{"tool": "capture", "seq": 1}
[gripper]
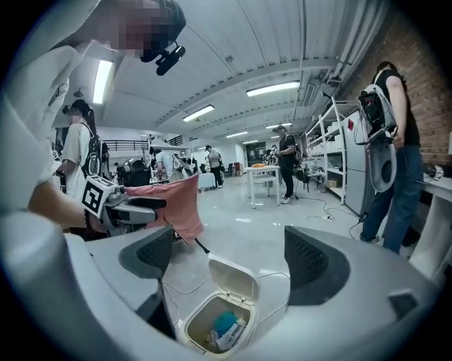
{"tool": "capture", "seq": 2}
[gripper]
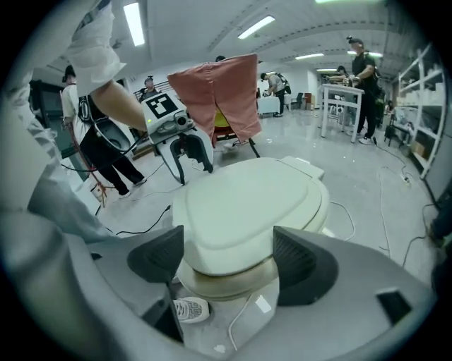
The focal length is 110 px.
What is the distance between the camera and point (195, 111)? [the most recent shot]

0.72 meters

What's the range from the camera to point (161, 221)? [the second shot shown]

0.64 meters

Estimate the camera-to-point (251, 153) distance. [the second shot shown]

1.21 meters

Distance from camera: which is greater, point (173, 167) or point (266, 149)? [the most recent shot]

Point (266, 149)

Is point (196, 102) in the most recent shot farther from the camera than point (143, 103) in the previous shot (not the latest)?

No

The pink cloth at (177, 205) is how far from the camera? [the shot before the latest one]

0.76 meters

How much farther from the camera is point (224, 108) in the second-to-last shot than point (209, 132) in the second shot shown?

2.67 meters

